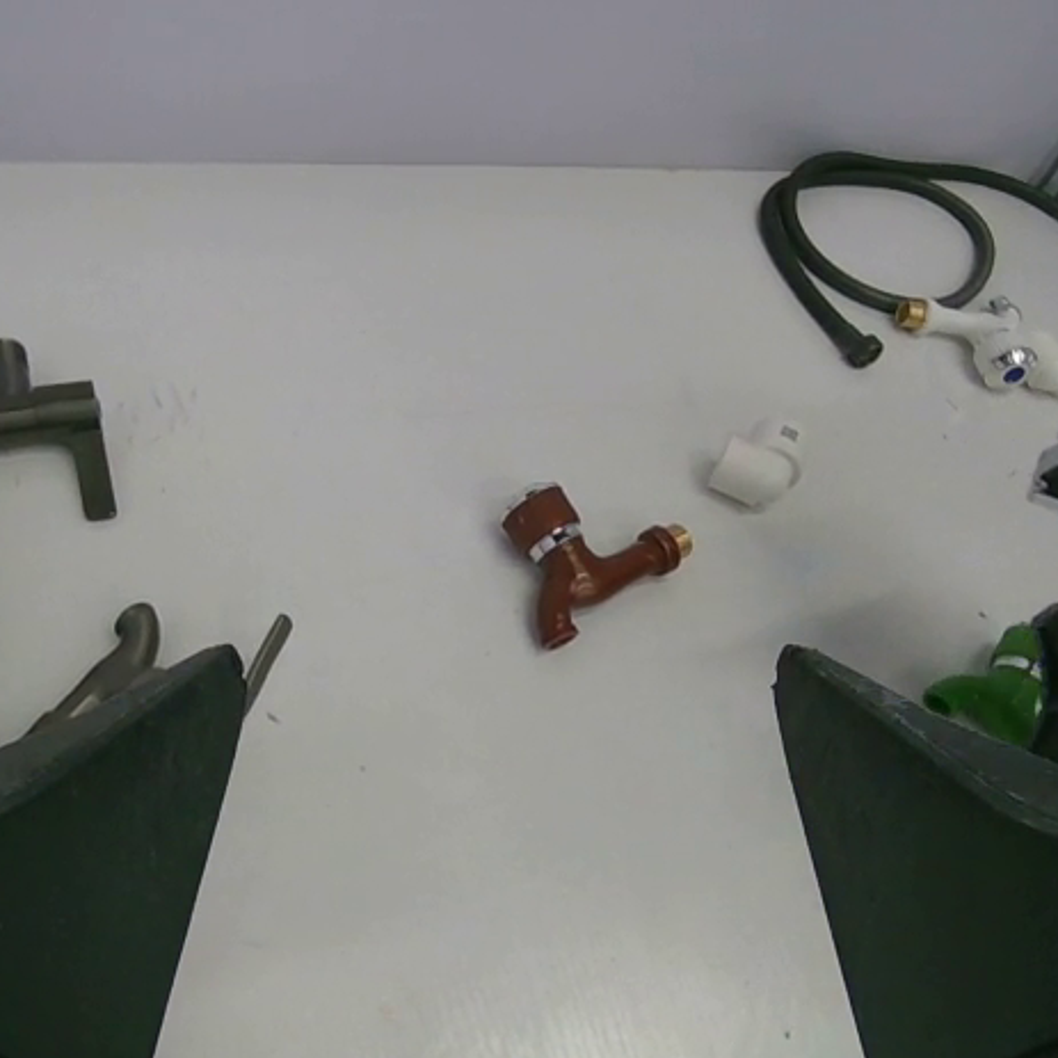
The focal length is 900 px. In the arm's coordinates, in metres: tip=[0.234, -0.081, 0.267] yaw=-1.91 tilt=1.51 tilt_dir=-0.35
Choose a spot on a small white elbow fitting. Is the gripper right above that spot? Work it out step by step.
Small white elbow fitting: at (757, 465)
Going straight down, the gripper lands at: (369, 978)
Offset right in the picture ≈ 0.197 m
Offset up in the picture ≈ 0.280 m
Picture right, in the arm's axes = (cos(yaw), sin(yaw)) = (cos(-1.91), sin(-1.91)) = (-0.333, -0.943)
Picture up, in the arm's axes = (-sin(yaw), cos(yaw)) = (0.943, -0.333)
Move = offset right * picture right + offset up * picture up = 0.197 * (-0.333, -0.943) + 0.280 * (0.943, -0.333) = (0.198, -0.279) m
Goal = tip + move = (0.234, -0.081) + (0.198, -0.279) = (0.432, -0.360) m
Length of the move = sqrt(0.198^2 + (-0.279)^2) = 0.342 m
Lined up (within 0.02 m)? 0.342 >= 0.02, so no
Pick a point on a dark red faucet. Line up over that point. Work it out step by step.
Dark red faucet: at (581, 560)
Going straight down, the gripper lands at: (369, 978)
Offset right in the picture ≈ 0.089 m
Offset up in the picture ≈ 0.200 m
Picture right, in the arm's axes = (cos(yaw), sin(yaw)) = (cos(-1.91), sin(-1.91)) = (-0.333, -0.943)
Picture up, in the arm's axes = (-sin(yaw), cos(yaw)) = (0.943, -0.333)
Move = offset right * picture right + offset up * picture up = 0.089 * (-0.333, -0.943) + 0.200 * (0.943, -0.333) = (0.159, -0.151) m
Goal = tip + move = (0.234, -0.081) + (0.159, -0.151) = (0.393, -0.232) m
Length of the move = sqrt(0.159^2 + (-0.151)^2) = 0.219 m
Lined up before the move (within 0.02 m)? 0.219 >= 0.02, so no
